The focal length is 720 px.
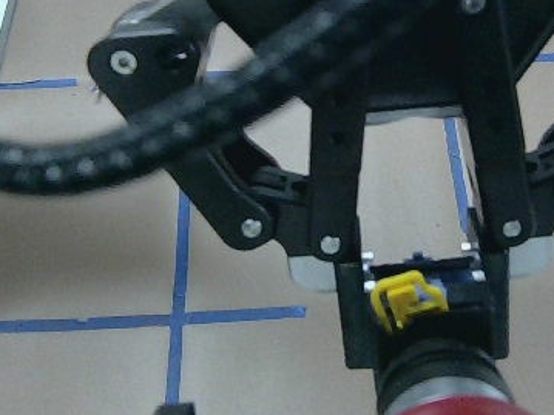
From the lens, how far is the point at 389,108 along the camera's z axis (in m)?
0.189

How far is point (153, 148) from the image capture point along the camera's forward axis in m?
0.117

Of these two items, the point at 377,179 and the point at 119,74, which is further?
the point at 377,179

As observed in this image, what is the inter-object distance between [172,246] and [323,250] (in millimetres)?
414

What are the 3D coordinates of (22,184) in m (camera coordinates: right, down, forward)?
(-0.040, -0.004, 0.118)

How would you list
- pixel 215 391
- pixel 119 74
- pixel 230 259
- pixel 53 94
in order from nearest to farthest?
pixel 119 74, pixel 215 391, pixel 230 259, pixel 53 94

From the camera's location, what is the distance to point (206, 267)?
0.600 m

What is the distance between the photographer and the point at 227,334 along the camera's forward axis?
1.878 ft

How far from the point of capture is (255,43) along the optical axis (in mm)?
183

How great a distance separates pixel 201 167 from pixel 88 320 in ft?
1.391

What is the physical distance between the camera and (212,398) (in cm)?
55.2

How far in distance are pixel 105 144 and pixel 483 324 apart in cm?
11.8

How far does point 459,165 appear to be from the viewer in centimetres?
61.7

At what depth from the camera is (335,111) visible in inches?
7.27

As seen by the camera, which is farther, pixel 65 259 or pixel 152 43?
pixel 65 259

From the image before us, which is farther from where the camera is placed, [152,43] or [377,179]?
[377,179]

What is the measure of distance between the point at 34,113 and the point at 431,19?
1.908 feet

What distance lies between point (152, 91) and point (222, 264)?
42.2 cm

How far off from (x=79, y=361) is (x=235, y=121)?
0.500m

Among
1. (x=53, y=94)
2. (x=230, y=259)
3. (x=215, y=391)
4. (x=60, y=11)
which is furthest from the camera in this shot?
(x=60, y=11)

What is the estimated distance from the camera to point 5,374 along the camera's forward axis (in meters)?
0.577

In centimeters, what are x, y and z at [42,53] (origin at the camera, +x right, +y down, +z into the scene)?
(-22.8, -15.2, 72.1)

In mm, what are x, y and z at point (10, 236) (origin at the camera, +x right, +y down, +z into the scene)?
(-222, 24, 631)
